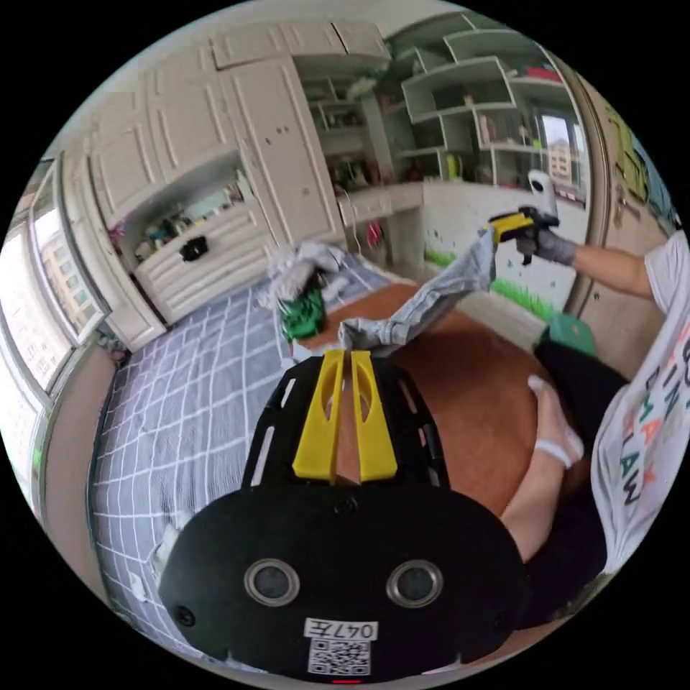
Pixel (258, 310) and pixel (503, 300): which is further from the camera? pixel (503, 300)
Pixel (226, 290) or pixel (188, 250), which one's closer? pixel (188, 250)
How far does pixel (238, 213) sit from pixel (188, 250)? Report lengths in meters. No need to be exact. 0.7m
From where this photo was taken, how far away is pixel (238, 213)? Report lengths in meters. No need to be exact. 1.8m
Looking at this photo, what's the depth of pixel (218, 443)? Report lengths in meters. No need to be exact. 0.9m
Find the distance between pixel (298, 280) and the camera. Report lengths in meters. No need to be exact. 1.8m
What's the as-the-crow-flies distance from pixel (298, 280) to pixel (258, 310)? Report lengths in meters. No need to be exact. 0.5m
